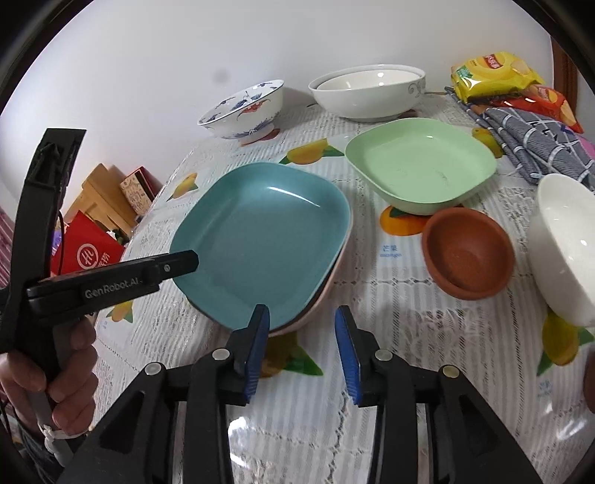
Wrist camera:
Is the gap between the camera and pixel x=284, y=442 smaller than 6.1 cm? Reply YES or NO.
Answer:
NO
What is the distance between the camera and the green square plate at x=420, y=164?
Answer:
Approximately 21.8 cm
How far away from the viewer does the brown small bowl at x=469, y=253 sit?
Answer:
Approximately 13.9 cm
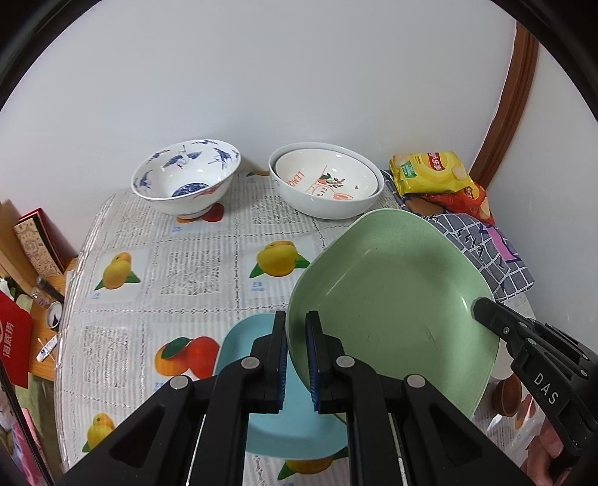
Is the gap between the camera and the light blue plate at x=284, y=430 smaller than 7 cm? Reply YES or NO.
Answer:
NO
What is the distance between the camera and the green square plate at x=396, y=295?
Answer:
Approximately 15.7 cm
How far away from the viewer does the blue-patterned bowl at x=187, y=180 sit?
Answer:
Approximately 37.9 cm
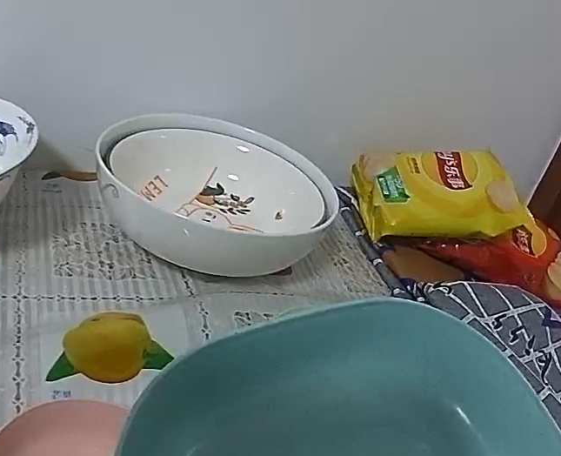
Is the gap between the camera and pixel x=17, y=321 smaller than 10 cm? Reply YES or NO.
Answer:
NO
What is the distance between the camera and pixel x=308, y=447?
Answer:
Approximately 14.7 cm
How far away from the viewer does pixel x=280, y=340 sit?
Answer:
Approximately 15.0 cm
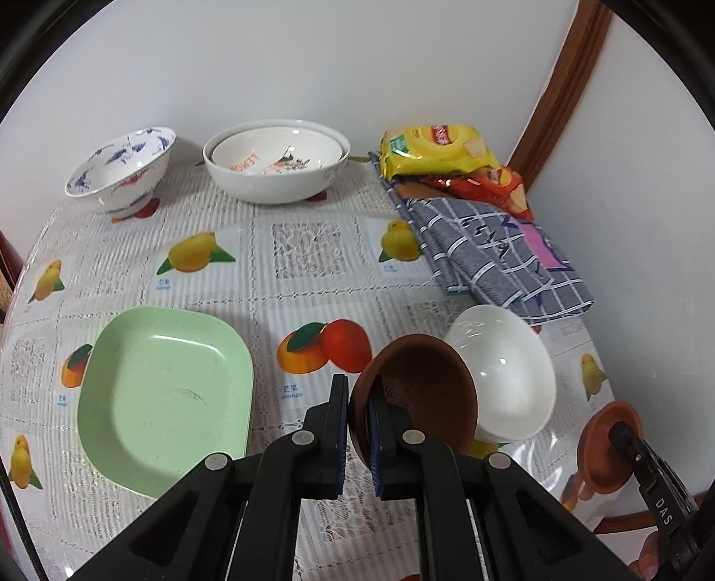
Is the gap between the camera and the red snack bag at x=491, y=185 smaller than 65 cm? Reply YES or NO.
Answer:
YES
What is the distance between the camera and the tablecloth at x=309, y=278?
Answer:
Approximately 28.4 cm
How far away from the viewer does the brown bowl at x=419, y=397 sit?
Answer:
Approximately 12.4 cm
